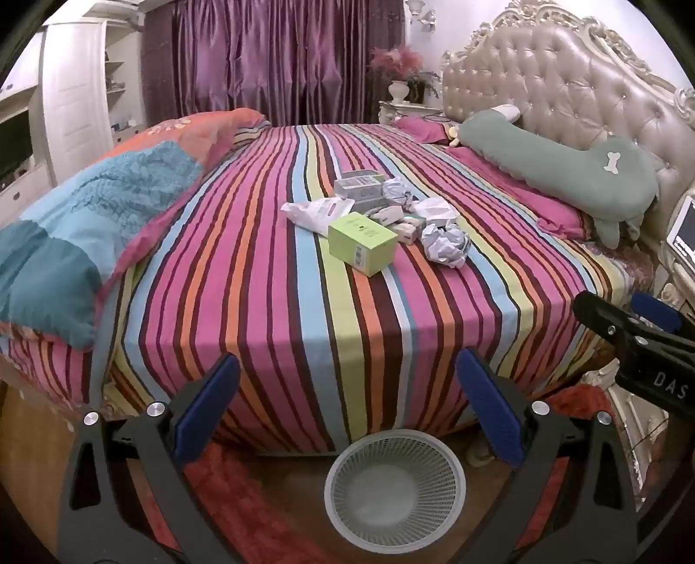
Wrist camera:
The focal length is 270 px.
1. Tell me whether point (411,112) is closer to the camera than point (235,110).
no
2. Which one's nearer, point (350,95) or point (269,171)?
point (269,171)
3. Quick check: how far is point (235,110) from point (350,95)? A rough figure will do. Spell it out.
six feet
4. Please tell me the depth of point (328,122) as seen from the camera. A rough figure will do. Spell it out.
eight feet
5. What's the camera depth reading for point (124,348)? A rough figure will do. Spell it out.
one foot
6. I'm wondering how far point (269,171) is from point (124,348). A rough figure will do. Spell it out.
two feet
